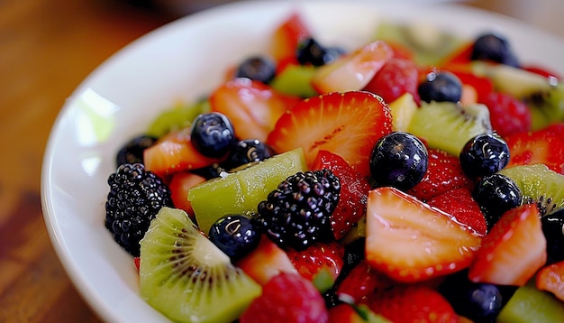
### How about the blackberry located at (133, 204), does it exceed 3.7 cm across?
no

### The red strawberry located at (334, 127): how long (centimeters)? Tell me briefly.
3.3 cm, roughly.

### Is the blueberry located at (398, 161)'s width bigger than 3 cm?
no

